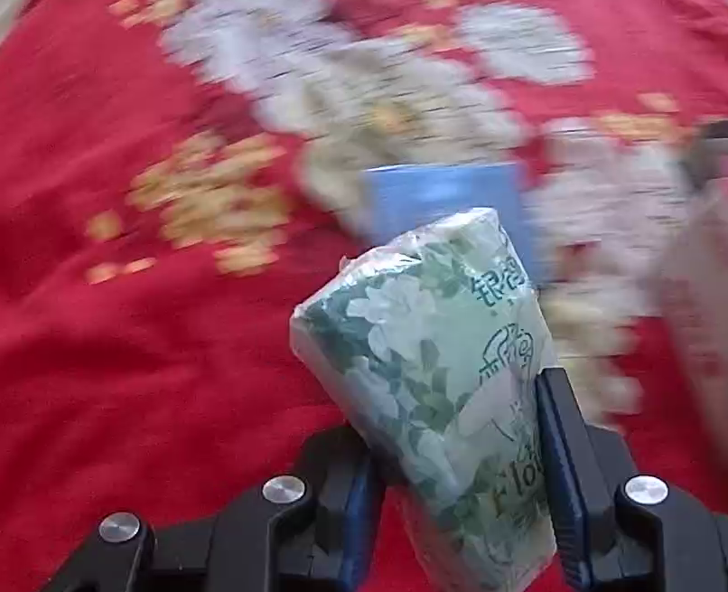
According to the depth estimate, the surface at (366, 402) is 9.1 cm from the camera.
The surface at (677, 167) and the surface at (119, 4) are 45.6 cm apart.
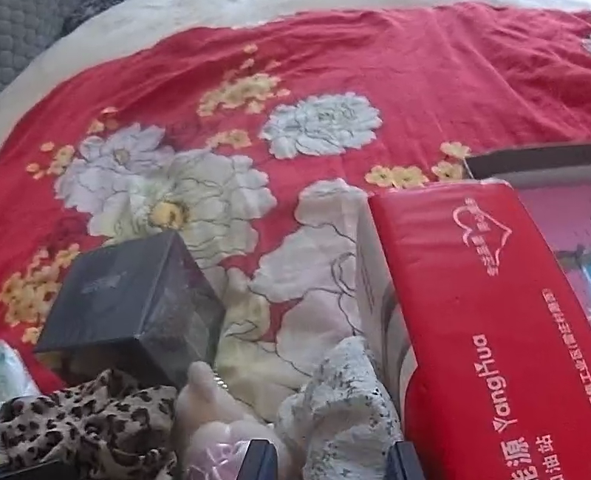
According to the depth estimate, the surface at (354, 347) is 14.9 cm from the camera.
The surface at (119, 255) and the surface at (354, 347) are 15.2 cm apart.
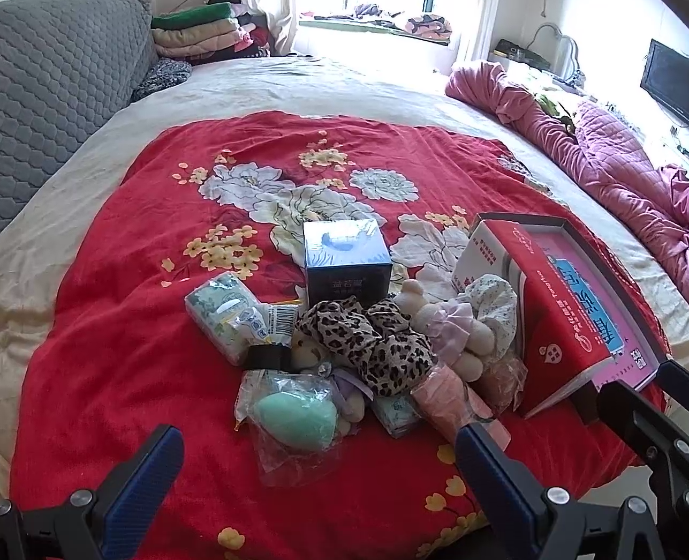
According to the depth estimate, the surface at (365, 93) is 97.2 cm from the camera.
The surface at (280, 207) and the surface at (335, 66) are 129.5 cm apart.
